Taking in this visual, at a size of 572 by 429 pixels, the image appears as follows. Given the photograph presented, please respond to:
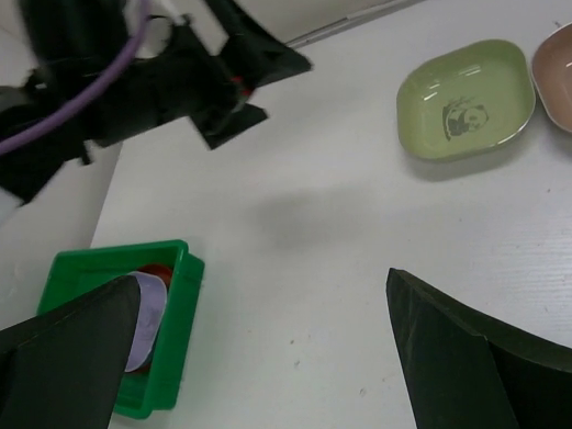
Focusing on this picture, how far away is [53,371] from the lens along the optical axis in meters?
0.091

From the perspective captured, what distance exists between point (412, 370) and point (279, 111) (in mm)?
627

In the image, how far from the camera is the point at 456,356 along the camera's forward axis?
0.302 ft

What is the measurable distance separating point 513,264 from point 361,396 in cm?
20.3

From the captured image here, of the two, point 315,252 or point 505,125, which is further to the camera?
point 315,252

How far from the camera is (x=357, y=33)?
0.684 meters

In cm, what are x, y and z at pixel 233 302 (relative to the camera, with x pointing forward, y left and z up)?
(60.3, 7.4, -12.3)

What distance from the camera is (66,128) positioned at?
0.301 m

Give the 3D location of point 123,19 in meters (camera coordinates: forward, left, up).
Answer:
(0.307, 0.115, 0.139)

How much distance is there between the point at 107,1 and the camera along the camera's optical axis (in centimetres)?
29.6

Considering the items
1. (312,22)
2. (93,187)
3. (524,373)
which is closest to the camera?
(524,373)

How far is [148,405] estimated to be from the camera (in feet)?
1.777

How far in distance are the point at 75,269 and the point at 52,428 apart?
825 millimetres

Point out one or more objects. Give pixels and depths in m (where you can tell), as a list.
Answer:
- lavender plate [144, 316]
- reddish-brown plate [163, 272]: 0.667 m

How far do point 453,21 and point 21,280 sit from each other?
0.851 metres

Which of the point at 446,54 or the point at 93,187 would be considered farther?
the point at 93,187

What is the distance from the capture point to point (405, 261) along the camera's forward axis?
0.484m

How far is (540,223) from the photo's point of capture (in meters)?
0.422
